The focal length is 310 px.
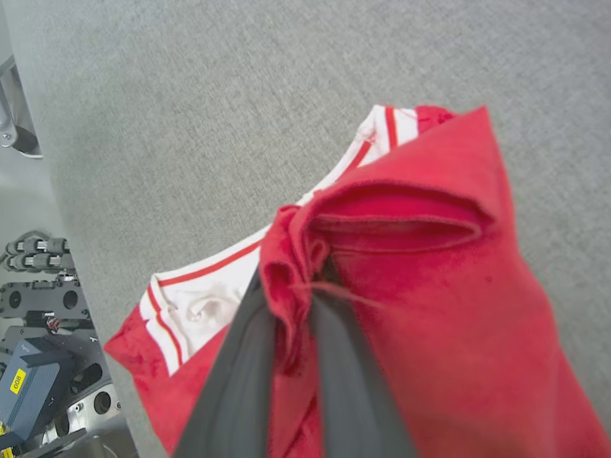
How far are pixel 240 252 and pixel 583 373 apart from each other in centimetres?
14.4

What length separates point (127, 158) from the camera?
18.7 cm

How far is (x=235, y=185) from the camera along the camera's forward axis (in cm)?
16.0

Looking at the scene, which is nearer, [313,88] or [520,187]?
[520,187]

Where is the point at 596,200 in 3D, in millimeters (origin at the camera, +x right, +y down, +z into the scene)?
(113, -11, 122)

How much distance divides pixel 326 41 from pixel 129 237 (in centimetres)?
15.6

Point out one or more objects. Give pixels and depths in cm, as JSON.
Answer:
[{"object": "blue box", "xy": [24, 381], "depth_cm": 38.1}, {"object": "grey floor", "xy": [30, 191], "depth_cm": 70.4}]

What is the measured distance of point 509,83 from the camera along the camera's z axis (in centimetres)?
13.8

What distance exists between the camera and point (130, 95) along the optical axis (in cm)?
19.3

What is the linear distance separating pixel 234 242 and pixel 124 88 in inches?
5.30

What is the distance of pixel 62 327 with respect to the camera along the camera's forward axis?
433mm

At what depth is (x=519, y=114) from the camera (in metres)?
0.135

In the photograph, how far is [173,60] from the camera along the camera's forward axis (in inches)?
7.33

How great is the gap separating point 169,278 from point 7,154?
93.8 cm

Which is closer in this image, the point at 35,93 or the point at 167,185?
the point at 167,185

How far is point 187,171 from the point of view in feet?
0.560

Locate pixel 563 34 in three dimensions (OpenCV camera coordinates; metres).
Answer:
(0.117, -0.088, 0.139)

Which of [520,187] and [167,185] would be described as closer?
[520,187]
